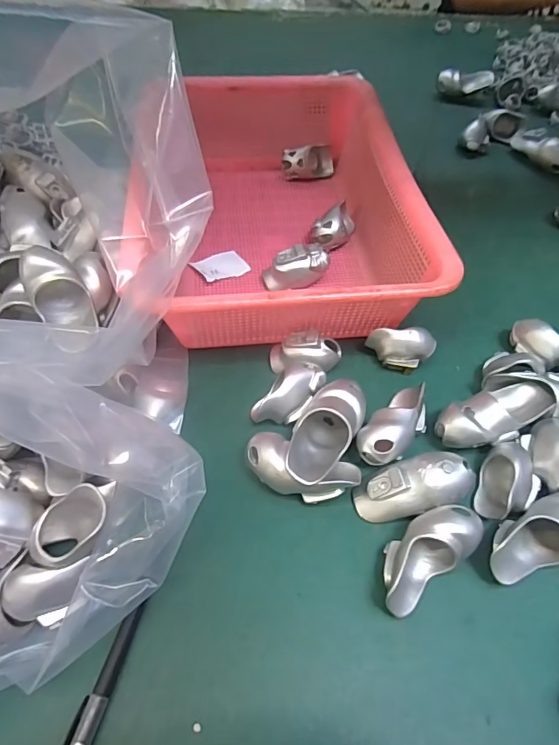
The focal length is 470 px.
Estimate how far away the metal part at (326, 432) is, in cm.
34.3
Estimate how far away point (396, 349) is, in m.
0.389
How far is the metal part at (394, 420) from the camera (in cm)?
35.4
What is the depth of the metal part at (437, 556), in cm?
29.5
